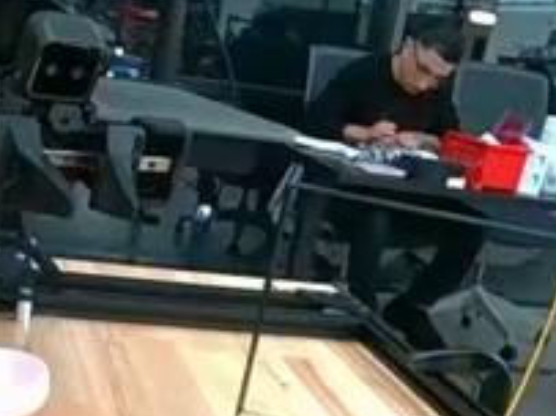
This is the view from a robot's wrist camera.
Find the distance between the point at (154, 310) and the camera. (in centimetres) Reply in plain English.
The point at (154, 310) is at a depth of 77.9 centimetres.
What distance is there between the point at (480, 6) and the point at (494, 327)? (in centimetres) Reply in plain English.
As the crow flies, the point at (480, 6) to the point at (494, 327) is 150.4 centimetres.
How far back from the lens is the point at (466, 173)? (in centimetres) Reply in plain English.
The estimated depth of the point at (466, 173) from the camera is 279.5 centimetres.
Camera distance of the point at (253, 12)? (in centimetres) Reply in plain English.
The point at (253, 12) has a depth from the camera of 417.0 centimetres.
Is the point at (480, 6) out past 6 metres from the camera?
no
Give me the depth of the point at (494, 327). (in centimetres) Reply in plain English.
The distance from the camera to the point at (494, 327) is 417.2 centimetres.
